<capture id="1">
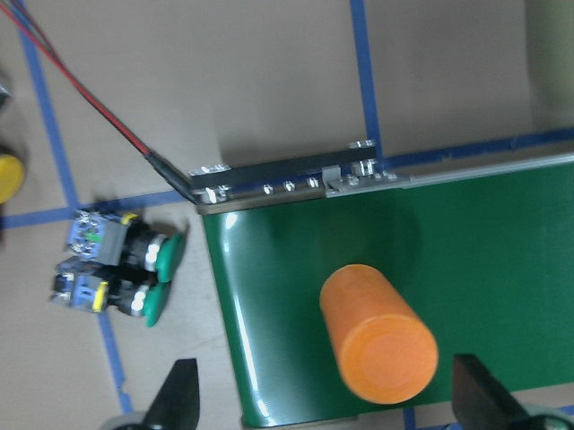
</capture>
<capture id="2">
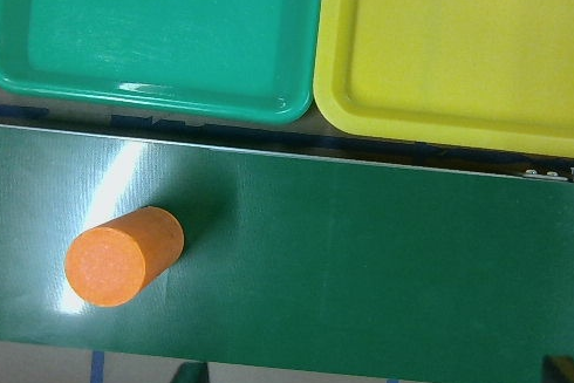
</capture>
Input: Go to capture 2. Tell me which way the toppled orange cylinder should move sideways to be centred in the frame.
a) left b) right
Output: b) right
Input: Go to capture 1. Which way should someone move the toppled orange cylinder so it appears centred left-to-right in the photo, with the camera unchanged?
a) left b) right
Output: a) left
